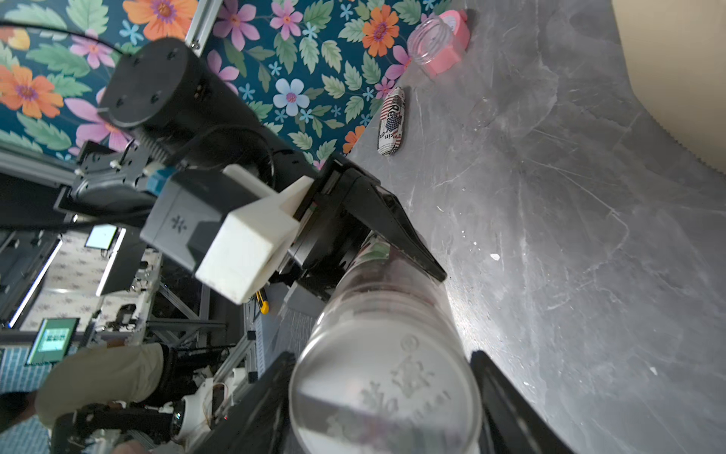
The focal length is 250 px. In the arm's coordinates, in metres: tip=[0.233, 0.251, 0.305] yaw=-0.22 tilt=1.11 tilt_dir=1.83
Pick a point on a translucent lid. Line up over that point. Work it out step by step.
Translucent lid: at (384, 393)
Spot straight below the gripper: (376, 366)
Gap right in the picture ≈ 0.014 m
Gap up in the picture ≈ -0.006 m
Picture right, in the arm's axes = (cos(yaw), sin(yaw)) = (cos(-0.22), sin(-0.22)) = (0.976, -0.218)
Picture up, in the arm's axes = (-sin(yaw), cos(yaw)) = (0.218, 0.976)
Move = gap right * picture right + gap up * picture up = 0.014 * (0.976, -0.218) + (-0.006) * (0.218, 0.976) = (0.012, -0.009) m
Target = tip + move = (0.233, 0.251) + (0.012, -0.009) = (0.245, 0.242) m
Length of the move = sqrt(0.012^2 + (-0.009)^2) = 0.015 m
Lined up before the move (within 0.02 m)? 0.015 < 0.02, so yes
